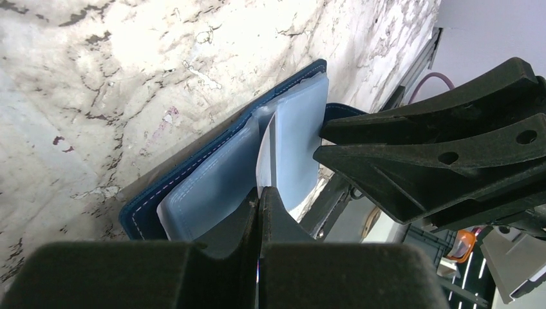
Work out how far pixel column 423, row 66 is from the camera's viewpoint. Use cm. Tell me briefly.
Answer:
Estimated at 57 cm.
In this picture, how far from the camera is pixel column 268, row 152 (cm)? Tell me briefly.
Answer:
Estimated at 16 cm.
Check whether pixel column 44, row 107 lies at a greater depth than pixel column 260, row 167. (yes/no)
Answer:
no
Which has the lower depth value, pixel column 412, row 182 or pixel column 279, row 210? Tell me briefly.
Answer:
Looks like pixel column 279, row 210.
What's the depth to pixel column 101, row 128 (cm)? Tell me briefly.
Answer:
Depth: 9 cm.
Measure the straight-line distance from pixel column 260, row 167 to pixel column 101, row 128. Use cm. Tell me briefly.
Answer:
Around 8 cm.
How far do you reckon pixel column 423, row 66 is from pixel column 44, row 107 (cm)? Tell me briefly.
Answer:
Close to 65 cm.
